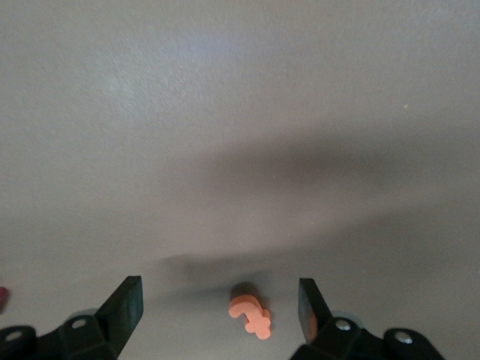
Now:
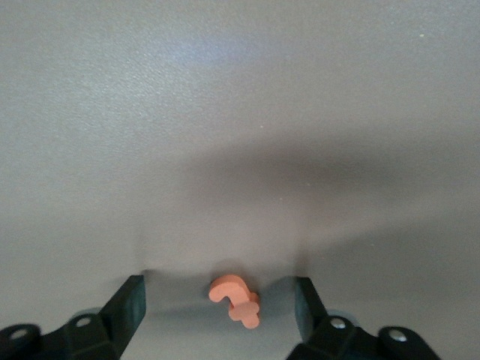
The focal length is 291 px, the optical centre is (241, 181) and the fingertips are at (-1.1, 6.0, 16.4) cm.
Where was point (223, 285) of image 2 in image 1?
[240, 304]
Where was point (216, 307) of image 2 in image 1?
[234, 320]
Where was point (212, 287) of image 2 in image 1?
[231, 306]
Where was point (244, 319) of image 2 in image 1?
[258, 331]
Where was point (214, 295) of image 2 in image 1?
[233, 312]
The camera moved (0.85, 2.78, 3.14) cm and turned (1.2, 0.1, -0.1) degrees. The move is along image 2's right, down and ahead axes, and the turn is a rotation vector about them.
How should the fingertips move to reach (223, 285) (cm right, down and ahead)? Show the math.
In image 1: (240, 304)
Lens distortion: small
Without the rotation = (240, 304) rotated by (-1.2, -0.1, 0.1) degrees = (239, 311)
Disparity in y = 311 − 285 = 26 px
Pixels from centre = 311 − 181 = 130 px
Depth = (focal length × move down − pixels from centre × move ahead) ÷ disparity = (291 × 2.78 − 130 × 3.14) ÷ 26 = (808.98 − 408.2) ÷ 26 = 400.78 ÷ 26 = 15.4 cm
Right of the camera = (x − centre x) × depth ÷ focal length = (223 − 241) × 15.4 ÷ 291 = -1.0 cm
Down from the camera = (y − centre y) × depth ÷ focal length = (285 − 181) × 15.4 ÷ 291 = 5.5 cm
From the fingertips = (right, down, depth) − fingertips = (-1.0, 5.5, 15.4) − (-1.1, 6.0, 16.4) = (0.1, -0.5, -1.0) cm
Would the fingertips close on that exact spot? yes
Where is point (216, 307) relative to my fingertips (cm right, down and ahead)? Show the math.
In image 1: (234, 320)
Lens distortion: small
Without the rotation = (234, 320) rotated by (-1.2, -0.1, 0.1) degrees = (233, 328)
Disparity in y = 328 − 307 = 21 px
Pixels from centre = 328 − 181 = 147 px
Depth = (focal length × move down − pixels from centre × move ahead) ÷ disparity = (291 × 2.78 − 147 × 3.14) ÷ 21 = (808.98 − 461.58) ÷ 21 = 347.4 ÷ 21 = 16.5 cm
Right of the camera = (x − centre x) × depth ÷ focal length = (216 − 241) × 16.5 ÷ 291 = -1.4 cm
Down from the camera = (y − centre y) × depth ÷ focal length = (307 − 181) × 16.5 ÷ 291 = 7.1 cm
From the fingertips = (right, down, depth) − fingertips = (-1.4, 7.1, 16.5) − (-1.1, 6.0, 16.4) = (-0.3, 1.1, 0.1) cm
Would the fingertips close on that exact spot? maybe
